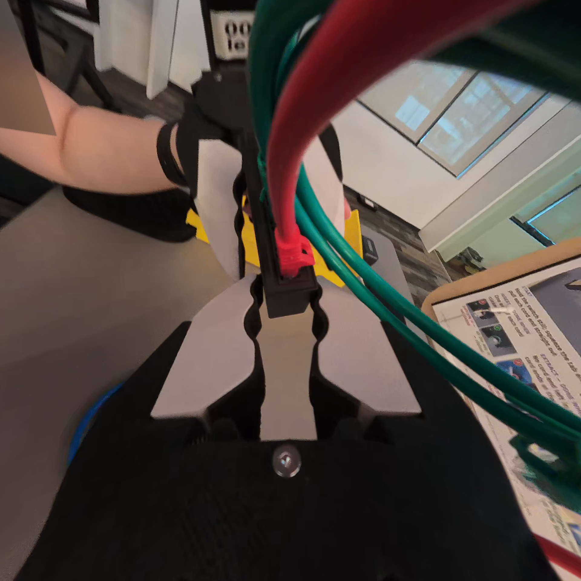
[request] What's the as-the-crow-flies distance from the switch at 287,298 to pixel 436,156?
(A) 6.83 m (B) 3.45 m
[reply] (B) 3.45 m
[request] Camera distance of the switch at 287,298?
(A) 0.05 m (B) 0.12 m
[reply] (B) 0.12 m
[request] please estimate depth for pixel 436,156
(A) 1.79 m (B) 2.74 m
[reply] (B) 2.74 m
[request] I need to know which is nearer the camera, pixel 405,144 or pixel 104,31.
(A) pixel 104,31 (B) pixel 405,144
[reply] (A) pixel 104,31
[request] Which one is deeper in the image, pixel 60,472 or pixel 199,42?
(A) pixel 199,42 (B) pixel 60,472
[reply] (A) pixel 199,42
